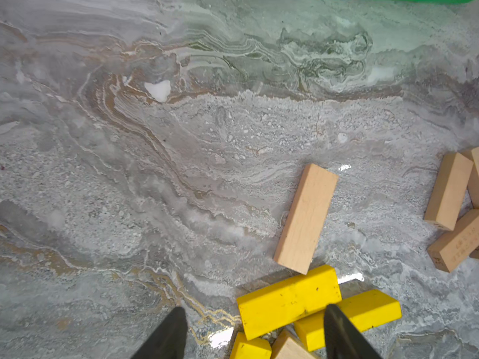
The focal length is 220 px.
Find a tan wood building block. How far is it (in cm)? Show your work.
Pixel: (448, 194)
Edge pixels: (437, 226), (461, 154)
Span in the image = √((461 - 437)² + (226 - 154)²) = 76 px
Actual span ≈ 7.8 cm
Depth = focal length × actual span / span in the image = 220 × 7.8 / 76 = 22.6 cm
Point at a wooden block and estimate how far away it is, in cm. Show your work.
Pixel: (317, 186)
Edge pixels: (289, 267), (323, 168)
Span in the image = √((323 - 289)² + (267 - 168)²) = 105 px
Actual span ≈ 8.9 cm
Depth = focal length × actual span / span in the image = 220 × 8.9 / 105 = 18.6 cm
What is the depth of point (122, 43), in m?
0.19
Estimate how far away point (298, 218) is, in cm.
19.9
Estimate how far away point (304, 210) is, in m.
0.20
